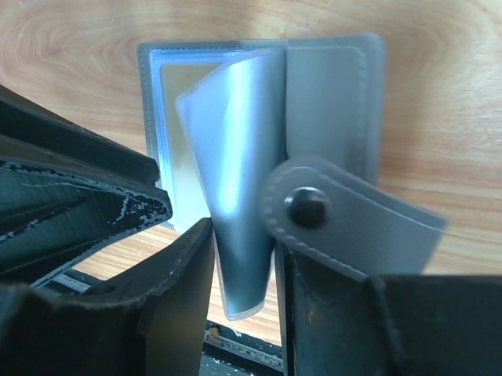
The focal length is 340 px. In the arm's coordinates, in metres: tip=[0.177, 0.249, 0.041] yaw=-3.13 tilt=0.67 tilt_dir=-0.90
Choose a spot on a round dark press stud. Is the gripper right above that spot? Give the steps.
Round dark press stud: pixel (307, 201)
Spot straight below the gripper: (243, 226)
Offset right in the image ≈ 0.037 m
Offset up in the image ≈ 0.030 m
Image right, in the arm's axes = (cos(yaw), sin(yaw)) = (cos(-3.13), sin(-3.13)) = (-1.000, -0.012)
Image up, in the arm's axes = (-sin(yaw), cos(yaw)) = (0.012, -1.000)
Move = offset right × image right + offset up × image up = 0.037 × (-1.000, -0.012) + 0.030 × (0.012, -1.000) = (-0.037, -0.030) m
New position = tip + move = (0.177, 0.249) + (-0.037, -0.030) = (0.140, 0.219) m
Distance to move = √((-0.037)² + (-0.030)²) = 0.048 m
Lined up (within 0.02 m)? 0.048 ≥ 0.02, so no
